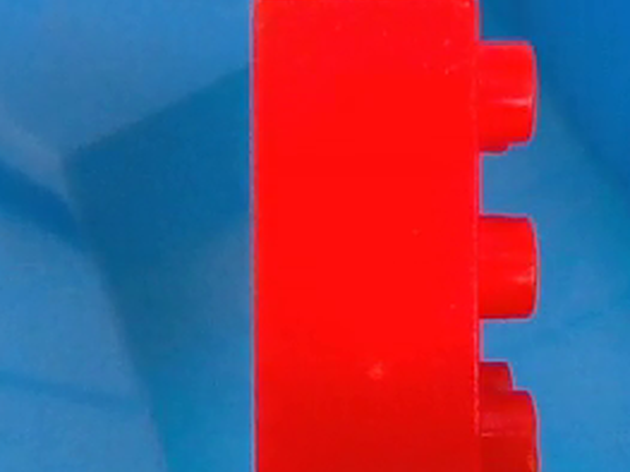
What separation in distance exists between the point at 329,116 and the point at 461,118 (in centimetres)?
1.1

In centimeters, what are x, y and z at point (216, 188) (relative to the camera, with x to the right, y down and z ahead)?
(-2.5, -1.3, 25.0)

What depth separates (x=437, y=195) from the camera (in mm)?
75

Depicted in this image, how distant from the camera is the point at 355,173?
76mm

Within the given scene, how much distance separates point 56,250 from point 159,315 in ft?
0.102

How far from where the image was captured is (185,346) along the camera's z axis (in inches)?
9.43

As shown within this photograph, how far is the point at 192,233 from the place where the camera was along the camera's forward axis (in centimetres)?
24.8

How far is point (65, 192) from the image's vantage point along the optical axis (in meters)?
0.255

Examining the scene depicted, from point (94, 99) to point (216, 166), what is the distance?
37 millimetres

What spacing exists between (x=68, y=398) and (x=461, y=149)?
5.70 inches

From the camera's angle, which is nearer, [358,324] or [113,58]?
[358,324]

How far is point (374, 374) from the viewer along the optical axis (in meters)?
0.076

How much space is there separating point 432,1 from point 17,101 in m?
0.184

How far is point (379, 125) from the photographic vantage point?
0.075 meters

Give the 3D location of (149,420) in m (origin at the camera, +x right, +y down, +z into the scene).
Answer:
(-0.040, 0.045, 0.236)

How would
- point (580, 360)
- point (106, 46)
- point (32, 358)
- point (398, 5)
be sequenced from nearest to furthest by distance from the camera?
1. point (398, 5)
2. point (32, 358)
3. point (580, 360)
4. point (106, 46)

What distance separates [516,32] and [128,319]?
0.410ft

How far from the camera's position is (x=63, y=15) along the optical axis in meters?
0.224

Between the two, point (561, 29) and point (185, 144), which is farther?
point (185, 144)

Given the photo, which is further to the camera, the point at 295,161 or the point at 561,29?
the point at 561,29

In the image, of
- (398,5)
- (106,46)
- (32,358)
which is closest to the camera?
(398,5)

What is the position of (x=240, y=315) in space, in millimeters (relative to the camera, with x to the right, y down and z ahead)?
(-18, 20, 239)

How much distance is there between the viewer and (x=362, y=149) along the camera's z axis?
0.076m
